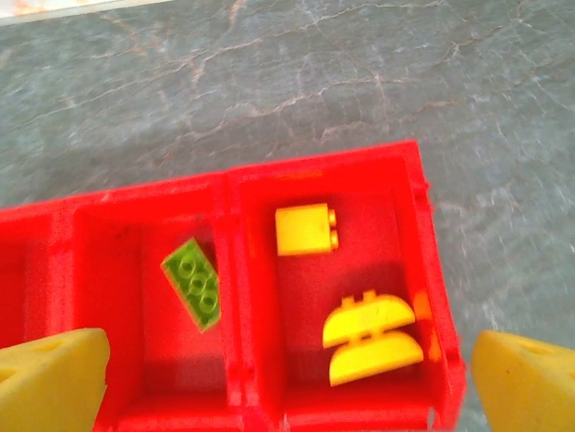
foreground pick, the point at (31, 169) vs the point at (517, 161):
The point at (517, 161)
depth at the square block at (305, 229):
26.1 cm
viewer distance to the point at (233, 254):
22.3 cm
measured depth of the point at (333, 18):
32.2 cm
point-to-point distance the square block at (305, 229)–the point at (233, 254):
6.2 cm
